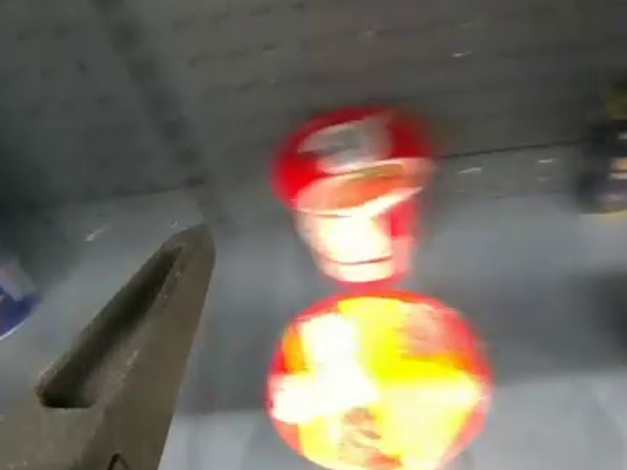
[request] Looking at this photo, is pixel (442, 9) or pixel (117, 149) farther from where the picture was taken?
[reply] Pixel (117, 149)
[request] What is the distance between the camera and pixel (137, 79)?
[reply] 40.4 centimetres
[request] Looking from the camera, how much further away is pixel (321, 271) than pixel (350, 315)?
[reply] 17.2 centimetres
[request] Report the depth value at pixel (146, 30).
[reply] 38.0 centimetres
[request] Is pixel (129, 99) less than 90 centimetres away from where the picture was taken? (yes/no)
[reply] Yes
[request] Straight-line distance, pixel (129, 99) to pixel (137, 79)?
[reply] 1.9 centimetres
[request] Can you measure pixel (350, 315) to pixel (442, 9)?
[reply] 21.8 centimetres
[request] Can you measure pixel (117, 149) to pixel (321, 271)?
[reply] 18.2 centimetres
